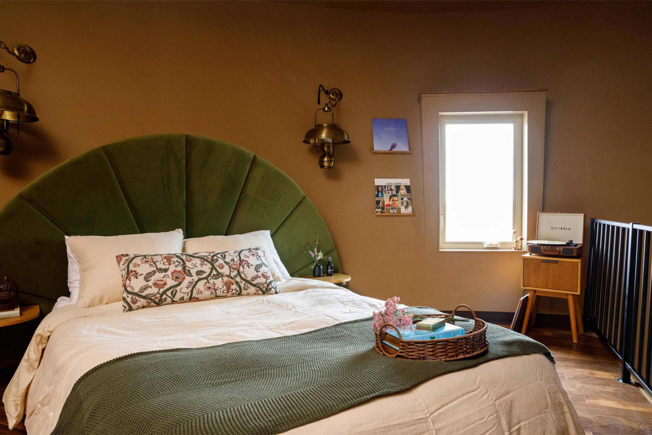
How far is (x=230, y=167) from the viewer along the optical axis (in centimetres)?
329

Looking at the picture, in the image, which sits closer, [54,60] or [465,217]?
[54,60]

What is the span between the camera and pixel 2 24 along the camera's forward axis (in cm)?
288

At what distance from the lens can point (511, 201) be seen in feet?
12.7

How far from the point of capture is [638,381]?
2.56 metres

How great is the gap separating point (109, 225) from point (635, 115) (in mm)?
4245

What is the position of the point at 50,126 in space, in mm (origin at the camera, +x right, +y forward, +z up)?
(-1926, 2996, 637)

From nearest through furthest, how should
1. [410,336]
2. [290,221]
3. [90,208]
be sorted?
[410,336] → [90,208] → [290,221]

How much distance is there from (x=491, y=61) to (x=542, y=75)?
453mm

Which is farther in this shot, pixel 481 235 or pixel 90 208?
pixel 481 235

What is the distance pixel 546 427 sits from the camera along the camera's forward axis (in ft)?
4.63

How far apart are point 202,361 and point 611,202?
3.67 metres

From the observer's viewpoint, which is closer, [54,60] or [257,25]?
[54,60]

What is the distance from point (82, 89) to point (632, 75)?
173 inches

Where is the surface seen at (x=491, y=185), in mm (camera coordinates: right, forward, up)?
(1509, 3904, 288)

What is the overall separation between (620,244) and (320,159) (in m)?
2.27

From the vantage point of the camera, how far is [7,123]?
2.77m

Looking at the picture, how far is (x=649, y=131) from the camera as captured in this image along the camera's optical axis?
142 inches

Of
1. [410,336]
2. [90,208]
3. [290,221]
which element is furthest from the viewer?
[290,221]

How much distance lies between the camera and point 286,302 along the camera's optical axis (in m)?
2.35

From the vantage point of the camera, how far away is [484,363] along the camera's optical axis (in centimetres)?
147

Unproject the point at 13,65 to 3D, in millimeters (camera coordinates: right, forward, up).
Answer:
(-2115, 2902, 1031)

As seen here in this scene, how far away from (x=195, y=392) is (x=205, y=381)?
82mm
